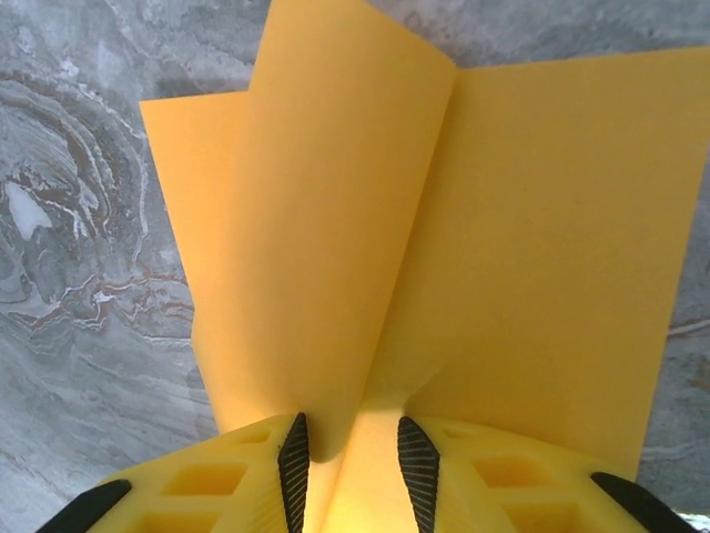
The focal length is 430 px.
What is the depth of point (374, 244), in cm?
7.8
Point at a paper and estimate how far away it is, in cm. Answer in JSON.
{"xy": [524, 327], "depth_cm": 7.0}
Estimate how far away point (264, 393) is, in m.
0.101
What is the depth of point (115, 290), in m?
0.126
